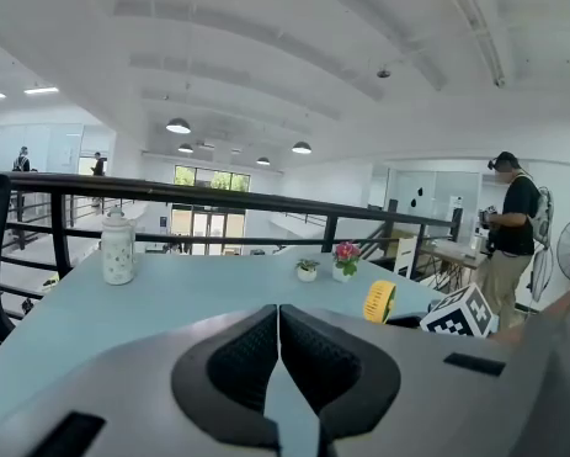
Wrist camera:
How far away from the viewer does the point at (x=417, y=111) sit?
About 3.10 metres

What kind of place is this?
A bright indoor space with high ceilings

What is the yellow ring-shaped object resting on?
It is resting on the pale blue-green tabletop.

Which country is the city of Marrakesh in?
Morocco

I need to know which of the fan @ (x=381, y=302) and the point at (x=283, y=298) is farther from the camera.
The point at (x=283, y=298)

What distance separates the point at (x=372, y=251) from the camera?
About 3.70 metres

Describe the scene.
A gripper is held over a pale blue-green table with a white patterned bottle, two small potted plants, a yellow ring-shaped object and a cube with black and white markers. Behind a dark railing is a bright, white, high-ceilinged space with hanging lamps and large windows. A person in a cap and backpack stands on the right, and other people are visible far off on the left.

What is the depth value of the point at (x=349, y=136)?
About 4.73 metres

